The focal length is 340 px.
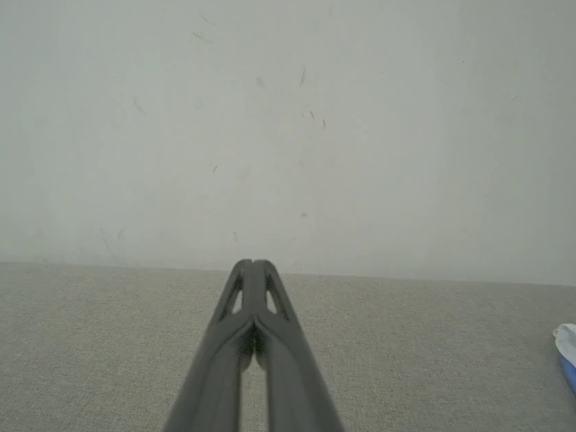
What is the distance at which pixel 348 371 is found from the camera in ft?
0.96

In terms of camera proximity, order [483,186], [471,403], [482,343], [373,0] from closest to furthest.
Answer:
[471,403], [482,343], [373,0], [483,186]

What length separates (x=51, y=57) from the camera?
49.5 centimetres

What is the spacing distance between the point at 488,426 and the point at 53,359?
36.4 cm

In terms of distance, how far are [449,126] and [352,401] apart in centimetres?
41.7

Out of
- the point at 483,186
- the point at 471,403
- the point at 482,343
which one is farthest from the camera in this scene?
the point at 483,186

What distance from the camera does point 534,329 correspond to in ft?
1.20

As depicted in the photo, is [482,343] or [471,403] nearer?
[471,403]

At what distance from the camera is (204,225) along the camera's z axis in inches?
23.66

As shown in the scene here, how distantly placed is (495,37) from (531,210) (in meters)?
0.27

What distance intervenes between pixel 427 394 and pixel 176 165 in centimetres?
47.1

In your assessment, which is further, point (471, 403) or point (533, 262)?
point (533, 262)

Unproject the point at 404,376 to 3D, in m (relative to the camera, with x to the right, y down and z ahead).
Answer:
(0.098, 0.137, 0.291)

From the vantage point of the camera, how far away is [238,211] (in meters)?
0.59

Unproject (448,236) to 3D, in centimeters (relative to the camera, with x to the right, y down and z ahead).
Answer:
(26.6, 3.4, 58.6)

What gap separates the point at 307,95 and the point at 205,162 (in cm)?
19.3

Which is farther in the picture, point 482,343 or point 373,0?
point 373,0

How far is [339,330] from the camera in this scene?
34.6 centimetres

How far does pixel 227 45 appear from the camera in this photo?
1.583 ft

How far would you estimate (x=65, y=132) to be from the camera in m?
0.54

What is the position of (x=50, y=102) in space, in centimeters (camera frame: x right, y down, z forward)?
(-39.3, -18.9, 52.3)

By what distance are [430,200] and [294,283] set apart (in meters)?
0.28

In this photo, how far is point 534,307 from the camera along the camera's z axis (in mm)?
409
